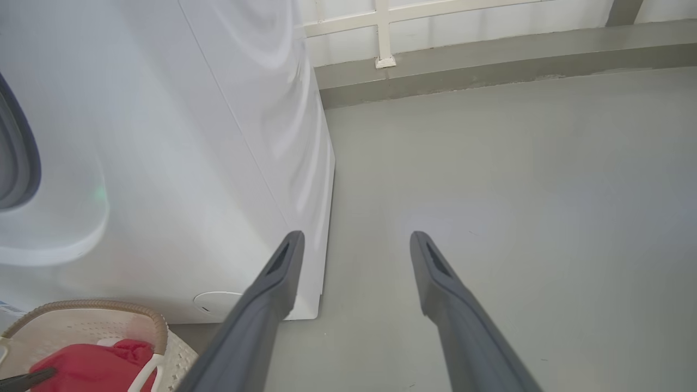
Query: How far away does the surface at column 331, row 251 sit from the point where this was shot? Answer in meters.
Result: 0.488 m
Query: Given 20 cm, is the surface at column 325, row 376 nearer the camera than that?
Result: no
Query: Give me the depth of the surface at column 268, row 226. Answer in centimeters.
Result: 26.0 cm
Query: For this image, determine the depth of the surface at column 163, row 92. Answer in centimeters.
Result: 15.3 cm
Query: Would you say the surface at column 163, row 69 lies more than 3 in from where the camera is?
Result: yes
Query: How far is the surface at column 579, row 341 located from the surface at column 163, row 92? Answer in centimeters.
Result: 49.4 cm
